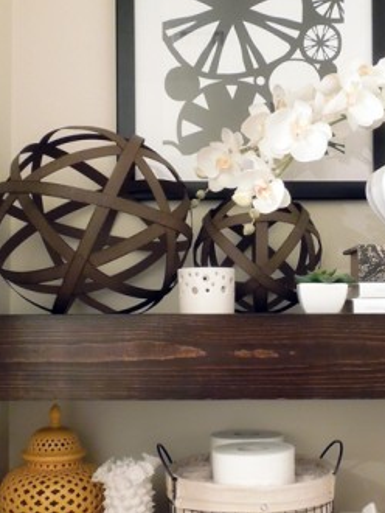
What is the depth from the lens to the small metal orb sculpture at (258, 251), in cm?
97.9
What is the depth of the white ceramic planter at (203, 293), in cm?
89.2
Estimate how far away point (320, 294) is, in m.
0.884
